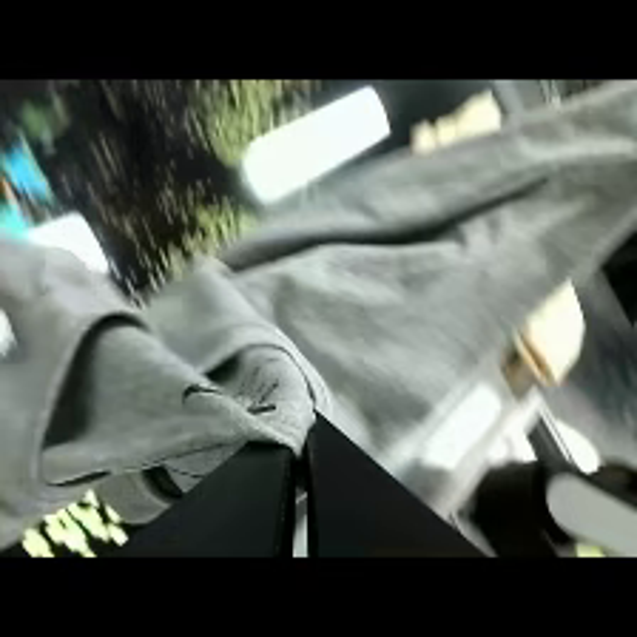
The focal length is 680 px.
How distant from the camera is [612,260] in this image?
5.352 feet

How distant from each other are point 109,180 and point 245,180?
147 mm

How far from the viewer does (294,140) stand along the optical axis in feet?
2.398

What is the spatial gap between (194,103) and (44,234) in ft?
0.707

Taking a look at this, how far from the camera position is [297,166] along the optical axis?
725mm

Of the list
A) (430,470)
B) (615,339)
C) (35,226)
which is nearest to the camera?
(35,226)

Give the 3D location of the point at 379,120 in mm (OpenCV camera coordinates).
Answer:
(101, -254, 831)

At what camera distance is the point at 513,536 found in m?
0.706

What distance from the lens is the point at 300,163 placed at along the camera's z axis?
728 mm

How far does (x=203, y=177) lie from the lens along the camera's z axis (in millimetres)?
644

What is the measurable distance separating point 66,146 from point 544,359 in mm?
630

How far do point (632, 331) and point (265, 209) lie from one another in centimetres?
73.0

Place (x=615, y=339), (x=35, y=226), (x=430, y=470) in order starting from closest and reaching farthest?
(x=35, y=226) < (x=430, y=470) < (x=615, y=339)

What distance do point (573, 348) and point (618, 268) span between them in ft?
2.734

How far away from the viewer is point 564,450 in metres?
0.880

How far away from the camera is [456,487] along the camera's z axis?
73.7cm

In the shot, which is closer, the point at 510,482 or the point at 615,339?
the point at 510,482

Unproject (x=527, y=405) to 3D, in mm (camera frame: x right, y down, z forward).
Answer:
(289, 95, 857)

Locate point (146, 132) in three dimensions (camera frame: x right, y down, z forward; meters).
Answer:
(-0.136, -0.179, 0.617)

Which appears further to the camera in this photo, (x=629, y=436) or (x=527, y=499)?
(x=629, y=436)

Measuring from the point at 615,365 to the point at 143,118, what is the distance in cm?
79.8

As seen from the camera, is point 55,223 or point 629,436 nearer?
point 55,223

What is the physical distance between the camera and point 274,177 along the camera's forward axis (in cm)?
70.1
